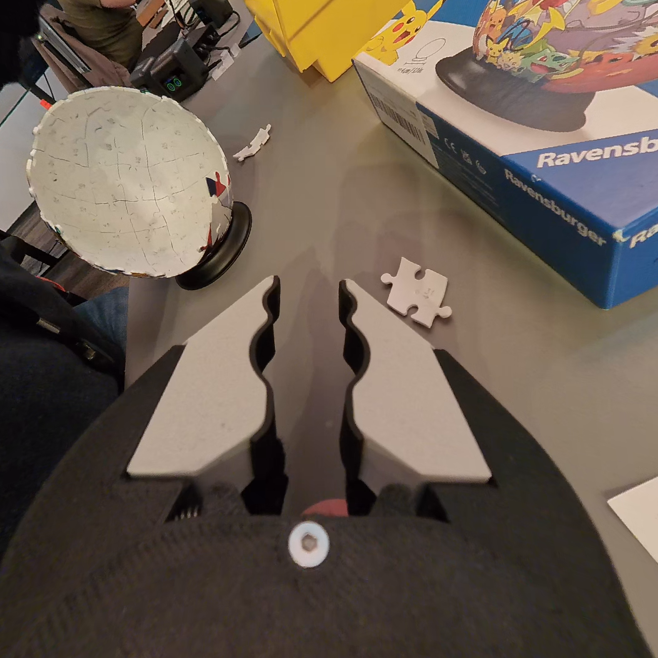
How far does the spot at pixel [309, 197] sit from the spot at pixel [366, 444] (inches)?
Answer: 8 inches.
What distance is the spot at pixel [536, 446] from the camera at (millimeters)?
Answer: 73 millimeters.
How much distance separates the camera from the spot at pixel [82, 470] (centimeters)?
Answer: 6 centimeters.
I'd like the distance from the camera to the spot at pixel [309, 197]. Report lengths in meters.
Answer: 0.25 meters.
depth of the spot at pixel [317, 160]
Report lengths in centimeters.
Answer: 26 centimeters.
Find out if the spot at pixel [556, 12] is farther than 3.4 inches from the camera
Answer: Yep.
